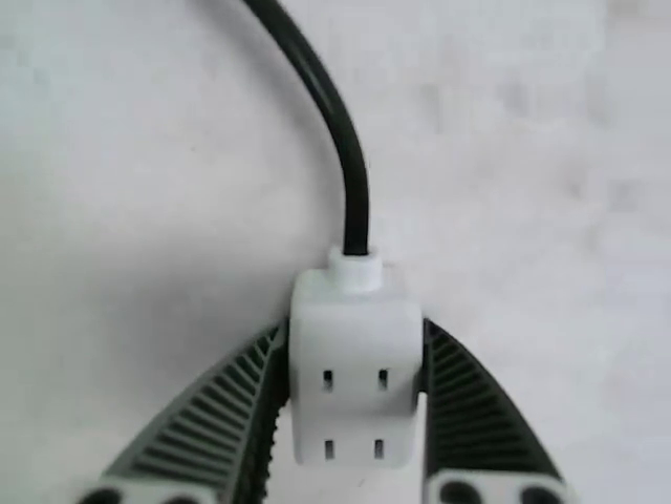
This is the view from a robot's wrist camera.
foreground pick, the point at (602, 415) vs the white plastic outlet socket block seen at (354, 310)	the white plastic outlet socket block seen at (354, 310)
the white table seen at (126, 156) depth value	9.8 cm
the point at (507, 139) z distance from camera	10.4 cm
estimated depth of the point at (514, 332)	13.2 cm
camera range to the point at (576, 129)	10.4 cm
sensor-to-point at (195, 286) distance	11.6 cm
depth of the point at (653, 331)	13.4 cm
